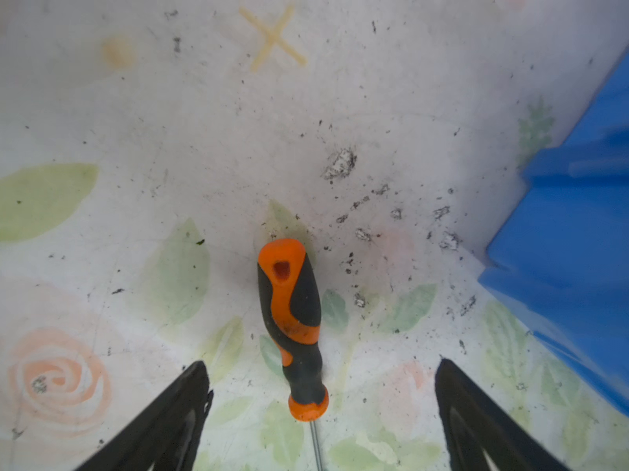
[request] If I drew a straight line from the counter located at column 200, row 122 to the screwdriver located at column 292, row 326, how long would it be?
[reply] 0.091m.
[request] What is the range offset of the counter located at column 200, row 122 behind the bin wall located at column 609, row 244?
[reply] 0.029m.
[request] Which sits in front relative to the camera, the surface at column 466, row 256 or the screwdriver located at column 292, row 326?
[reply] The screwdriver located at column 292, row 326.
